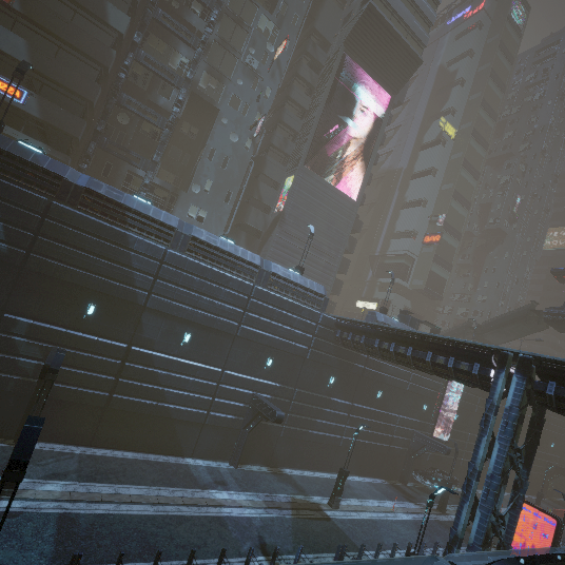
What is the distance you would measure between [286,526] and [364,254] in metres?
55.7

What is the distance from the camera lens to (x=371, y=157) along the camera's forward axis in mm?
42088

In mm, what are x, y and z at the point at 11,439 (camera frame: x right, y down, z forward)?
(-13634, 7916, 16647)

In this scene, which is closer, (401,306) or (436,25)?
(401,306)

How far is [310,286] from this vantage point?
84.6ft

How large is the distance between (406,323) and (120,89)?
3341cm

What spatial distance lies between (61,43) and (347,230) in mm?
30197

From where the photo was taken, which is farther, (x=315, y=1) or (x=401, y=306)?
(x=401, y=306)

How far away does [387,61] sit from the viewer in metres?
41.0

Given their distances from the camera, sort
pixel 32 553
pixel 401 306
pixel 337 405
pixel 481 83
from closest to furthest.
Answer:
pixel 32 553 < pixel 337 405 < pixel 401 306 < pixel 481 83

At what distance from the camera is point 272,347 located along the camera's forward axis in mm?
23616

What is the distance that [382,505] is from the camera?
23817 millimetres

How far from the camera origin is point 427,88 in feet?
231

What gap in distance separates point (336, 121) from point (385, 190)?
696 inches

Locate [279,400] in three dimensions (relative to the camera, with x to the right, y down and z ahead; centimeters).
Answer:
(-18, 860, 2400)

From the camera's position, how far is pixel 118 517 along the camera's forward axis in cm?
1358

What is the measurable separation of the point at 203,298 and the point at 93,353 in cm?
675

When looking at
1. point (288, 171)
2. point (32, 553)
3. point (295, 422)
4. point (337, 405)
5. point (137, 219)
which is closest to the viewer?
point (32, 553)

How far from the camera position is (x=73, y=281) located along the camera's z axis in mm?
17732

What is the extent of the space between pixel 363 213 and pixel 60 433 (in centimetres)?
6700

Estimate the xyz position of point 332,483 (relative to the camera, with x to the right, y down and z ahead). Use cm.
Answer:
(383, 1537, 2481)

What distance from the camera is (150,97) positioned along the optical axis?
31162mm

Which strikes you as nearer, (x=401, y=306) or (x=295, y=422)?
(x=295, y=422)
